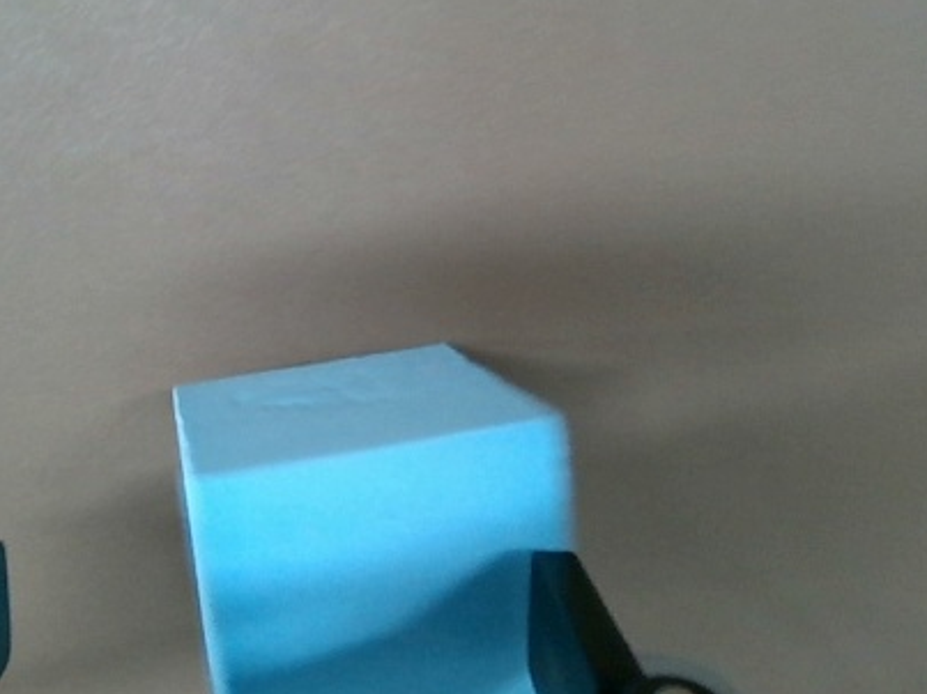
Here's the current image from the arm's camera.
From the fingertips, the distance to the blue block located at <366, 573> comes to 1 in.
